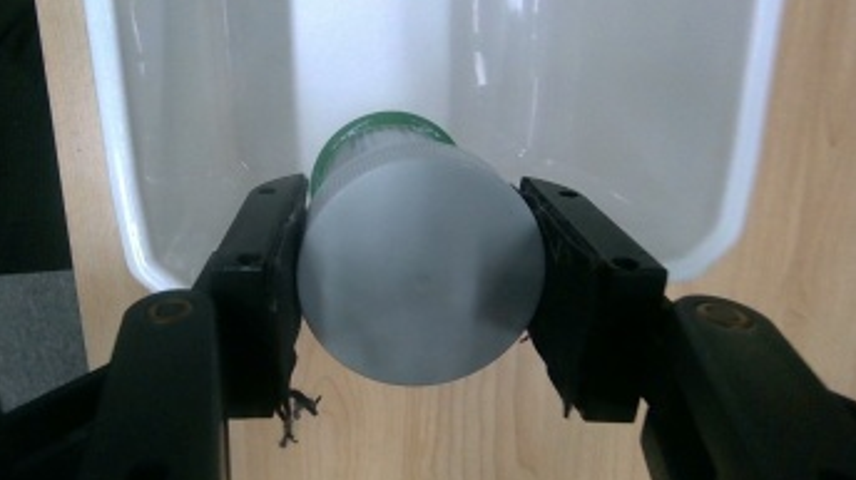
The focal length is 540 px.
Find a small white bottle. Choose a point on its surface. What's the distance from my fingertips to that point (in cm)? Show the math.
Where the fingertips would meet: at (400, 227), depth: about 11.2 cm
Small white bottle: at (421, 252), depth: about 8.5 cm
Forward = object depth - fingertip depth = 8.5 - 11.2 = -2.7 cm
Right of the fingertips: about 0.1 cm
Down from the fingertips: about 0.2 cm
Distance = sqrt(forward^2 + right^2 + down^2) = sqrt((-2.7)^2 + 0.1^2 + 0.2^2) = 2.7 cm
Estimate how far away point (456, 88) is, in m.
0.271
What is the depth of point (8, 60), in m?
0.283
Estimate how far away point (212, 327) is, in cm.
6.7
